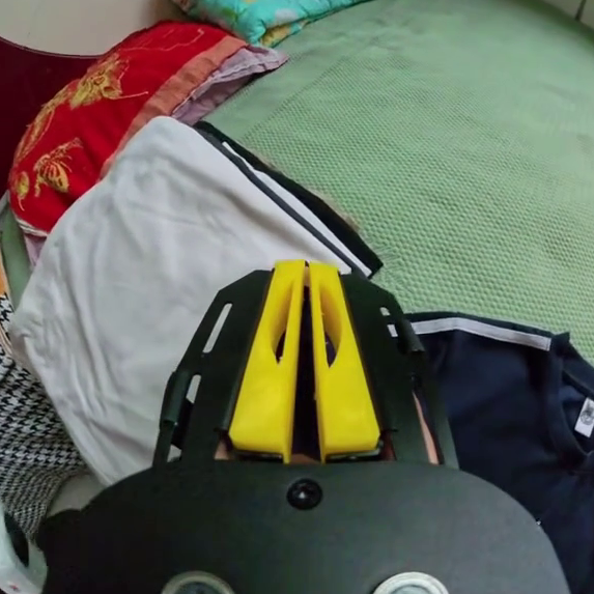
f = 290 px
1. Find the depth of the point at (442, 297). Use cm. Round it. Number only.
24
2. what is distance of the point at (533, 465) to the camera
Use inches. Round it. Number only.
7
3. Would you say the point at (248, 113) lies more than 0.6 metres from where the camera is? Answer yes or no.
No
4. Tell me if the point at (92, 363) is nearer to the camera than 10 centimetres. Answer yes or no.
No
